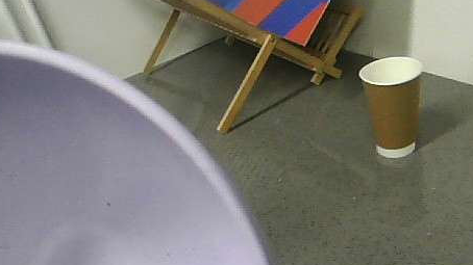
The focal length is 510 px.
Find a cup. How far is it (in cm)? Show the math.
Position in the image: (391, 78)
Endpoints: (391, 57), (391, 157)
Size in the image = 157 - 57 = 100 px
Actual size ~ 14.9 cm
Distance from the camera = focal length * actual size / size in the image = 510 * 14.9 / 100 = 76.0 cm
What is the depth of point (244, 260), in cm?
13.4
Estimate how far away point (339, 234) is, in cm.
66.7
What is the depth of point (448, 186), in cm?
70.6
